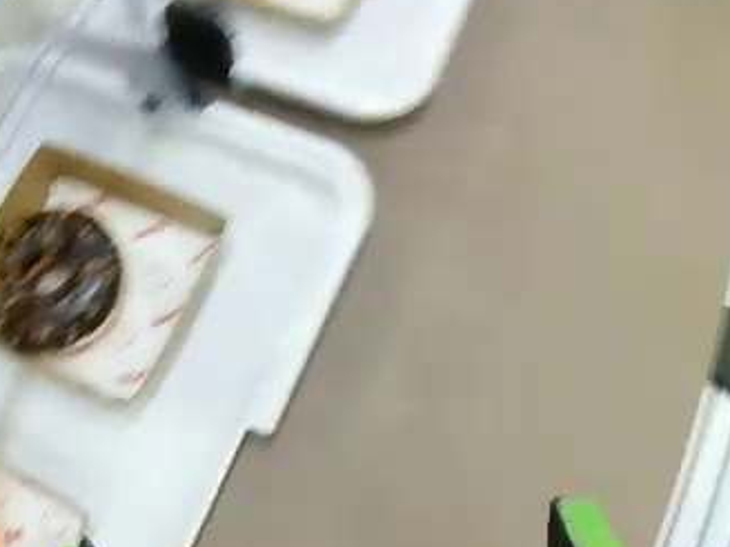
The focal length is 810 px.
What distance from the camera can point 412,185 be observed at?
1.713 feet

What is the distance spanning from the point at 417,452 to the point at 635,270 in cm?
18.6

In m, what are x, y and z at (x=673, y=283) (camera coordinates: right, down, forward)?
(0.205, 0.005, 0.509)

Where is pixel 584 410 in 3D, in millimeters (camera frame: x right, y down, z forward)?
(137, 83, 482)

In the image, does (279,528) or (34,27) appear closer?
(34,27)

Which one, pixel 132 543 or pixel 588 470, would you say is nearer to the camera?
pixel 132 543

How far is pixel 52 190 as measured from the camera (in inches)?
19.55

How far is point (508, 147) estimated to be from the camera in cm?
53.4

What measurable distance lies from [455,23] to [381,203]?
139 mm

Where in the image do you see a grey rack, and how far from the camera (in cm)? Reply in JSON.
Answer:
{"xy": [697, 514], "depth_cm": 60.8}

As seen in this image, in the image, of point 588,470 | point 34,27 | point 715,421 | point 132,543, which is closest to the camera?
point 34,27

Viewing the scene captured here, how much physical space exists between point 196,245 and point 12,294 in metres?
0.12

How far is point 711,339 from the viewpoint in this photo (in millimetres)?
499

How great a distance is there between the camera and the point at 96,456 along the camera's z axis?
17.71 inches

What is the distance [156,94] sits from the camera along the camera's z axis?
1.583 feet

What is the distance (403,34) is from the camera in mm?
548

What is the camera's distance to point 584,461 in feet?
1.55

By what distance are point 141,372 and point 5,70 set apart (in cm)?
20.5
